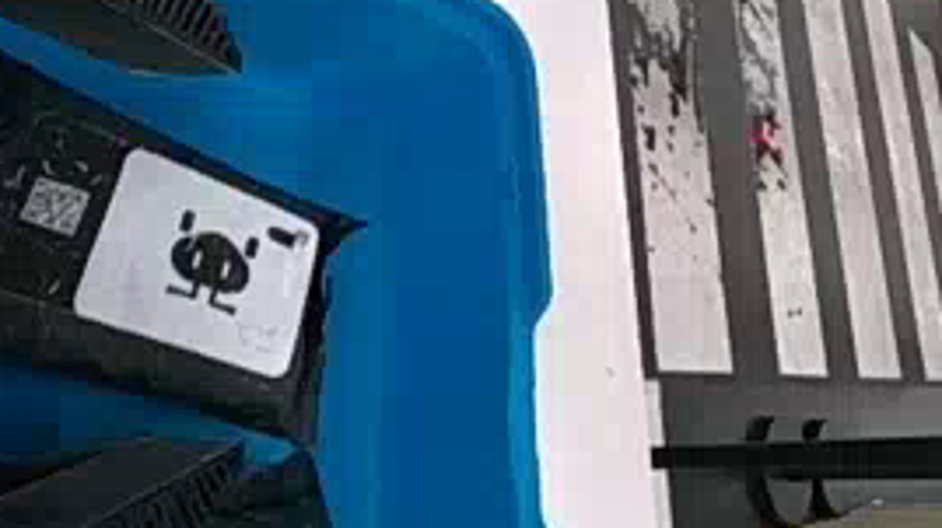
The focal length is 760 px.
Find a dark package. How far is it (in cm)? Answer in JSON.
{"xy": [92, 257], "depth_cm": 20.6}
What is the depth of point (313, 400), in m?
0.250
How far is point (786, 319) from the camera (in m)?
2.462
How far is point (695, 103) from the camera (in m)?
2.274
